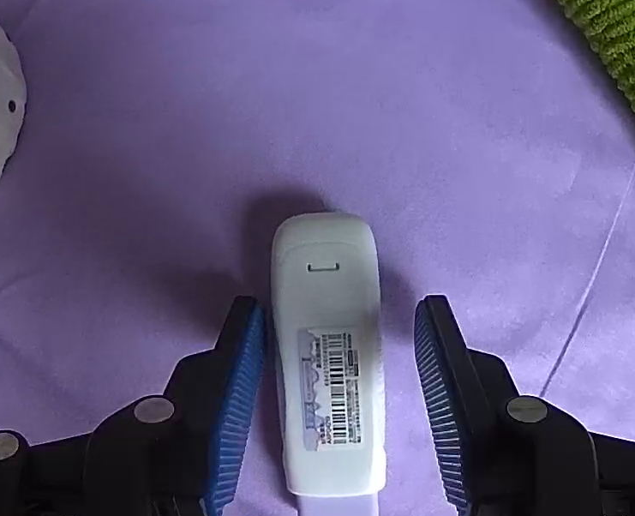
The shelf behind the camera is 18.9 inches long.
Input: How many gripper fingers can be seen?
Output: Two.
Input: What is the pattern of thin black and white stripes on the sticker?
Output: A barcode.
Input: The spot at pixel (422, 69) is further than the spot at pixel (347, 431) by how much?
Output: 2.2 cm.
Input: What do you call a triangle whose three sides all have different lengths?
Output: It is called a scalene triangle.
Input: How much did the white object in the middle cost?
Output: Can't tell from the photo.
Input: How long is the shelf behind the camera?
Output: 18.9 inches.
